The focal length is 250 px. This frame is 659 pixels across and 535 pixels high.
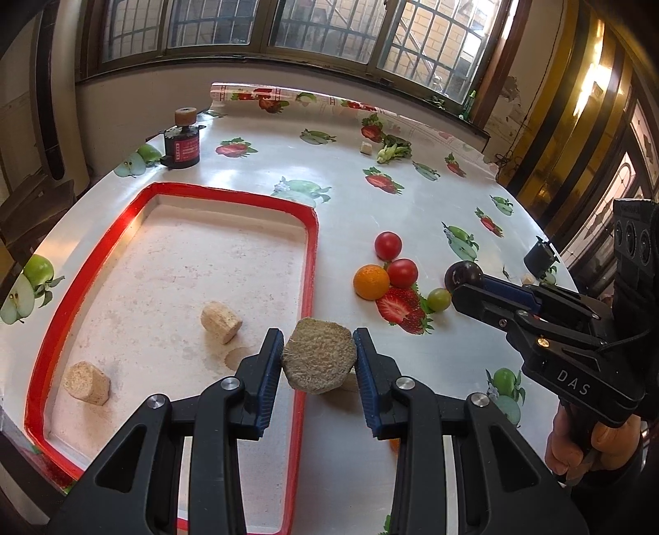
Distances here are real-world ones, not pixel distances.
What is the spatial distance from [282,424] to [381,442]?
0.077 metres

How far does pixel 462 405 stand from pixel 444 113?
58.47 inches

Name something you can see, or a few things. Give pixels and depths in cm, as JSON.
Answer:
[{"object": "red-edged tray", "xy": [312, 255], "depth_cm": 23.2}, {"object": "rough grey-brown block", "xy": [319, 354], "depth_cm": 10.1}]

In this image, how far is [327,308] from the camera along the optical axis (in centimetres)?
22.8

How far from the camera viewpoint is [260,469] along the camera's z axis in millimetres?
127

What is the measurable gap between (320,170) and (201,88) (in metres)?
1.247

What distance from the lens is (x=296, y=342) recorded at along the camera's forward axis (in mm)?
102

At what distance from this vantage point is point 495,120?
3.316 feet

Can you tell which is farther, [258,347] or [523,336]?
[258,347]

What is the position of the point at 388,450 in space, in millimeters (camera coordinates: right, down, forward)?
(55, 138, 153)

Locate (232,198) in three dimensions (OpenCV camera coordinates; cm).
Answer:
(-9.4, -8.0, 26.5)

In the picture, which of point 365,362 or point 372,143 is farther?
point 372,143

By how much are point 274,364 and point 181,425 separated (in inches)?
1.74

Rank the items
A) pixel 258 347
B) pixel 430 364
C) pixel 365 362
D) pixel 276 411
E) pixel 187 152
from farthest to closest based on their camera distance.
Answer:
pixel 187 152
pixel 430 364
pixel 258 347
pixel 276 411
pixel 365 362

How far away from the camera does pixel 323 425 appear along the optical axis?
16.0 cm

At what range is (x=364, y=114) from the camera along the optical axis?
553mm

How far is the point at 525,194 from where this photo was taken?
42.22 inches

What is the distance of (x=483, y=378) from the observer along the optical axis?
0.208 m
